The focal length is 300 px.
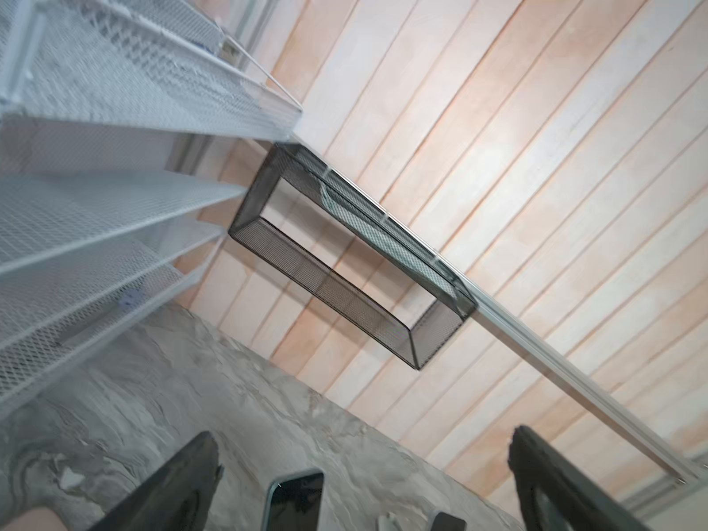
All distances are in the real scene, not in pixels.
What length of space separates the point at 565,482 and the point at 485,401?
66.6 centimetres

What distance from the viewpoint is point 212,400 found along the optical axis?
49.4 cm

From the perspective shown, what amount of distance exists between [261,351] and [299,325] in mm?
101

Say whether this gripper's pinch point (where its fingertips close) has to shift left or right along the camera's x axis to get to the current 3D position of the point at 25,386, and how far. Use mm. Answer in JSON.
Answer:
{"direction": "left", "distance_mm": 255}

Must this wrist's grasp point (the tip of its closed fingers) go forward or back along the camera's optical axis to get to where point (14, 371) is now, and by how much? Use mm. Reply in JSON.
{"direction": "forward", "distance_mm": 148}

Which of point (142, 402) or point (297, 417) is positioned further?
point (297, 417)

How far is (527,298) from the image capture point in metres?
0.56

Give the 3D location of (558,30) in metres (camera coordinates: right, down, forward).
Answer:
(0.300, -0.321, 0.435)

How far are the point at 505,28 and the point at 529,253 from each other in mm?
332

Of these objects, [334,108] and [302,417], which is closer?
[334,108]

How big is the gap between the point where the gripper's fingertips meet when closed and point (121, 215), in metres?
0.25

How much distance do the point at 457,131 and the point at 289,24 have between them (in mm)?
296

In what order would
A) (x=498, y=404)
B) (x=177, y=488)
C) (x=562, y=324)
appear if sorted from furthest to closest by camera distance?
(x=498, y=404) > (x=562, y=324) > (x=177, y=488)

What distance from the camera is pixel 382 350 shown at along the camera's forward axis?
618 millimetres

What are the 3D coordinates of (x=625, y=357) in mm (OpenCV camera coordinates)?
(552, 175, 579)

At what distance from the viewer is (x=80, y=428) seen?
36.8 centimetres

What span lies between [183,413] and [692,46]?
90.6cm

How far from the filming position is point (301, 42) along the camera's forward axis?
1.512 ft

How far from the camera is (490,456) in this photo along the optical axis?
687 mm

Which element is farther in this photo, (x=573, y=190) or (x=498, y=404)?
(x=498, y=404)

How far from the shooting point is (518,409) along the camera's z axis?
644 millimetres

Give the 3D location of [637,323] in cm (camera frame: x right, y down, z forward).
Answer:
(55.3, 10.5, 55.7)

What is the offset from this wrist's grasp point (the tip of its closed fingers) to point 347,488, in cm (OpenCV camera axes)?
(-1.3, 31.7, 42.7)

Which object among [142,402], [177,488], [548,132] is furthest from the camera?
[548,132]

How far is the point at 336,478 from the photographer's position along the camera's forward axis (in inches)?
20.54

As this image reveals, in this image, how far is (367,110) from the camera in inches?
18.99

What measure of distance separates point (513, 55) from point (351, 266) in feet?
1.31
